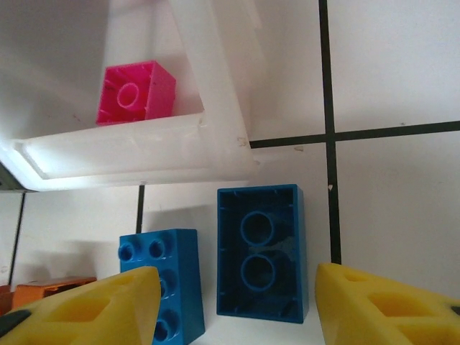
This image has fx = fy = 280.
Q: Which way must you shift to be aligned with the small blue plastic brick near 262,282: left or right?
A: right
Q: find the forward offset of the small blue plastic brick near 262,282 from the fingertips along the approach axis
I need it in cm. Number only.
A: 0.9
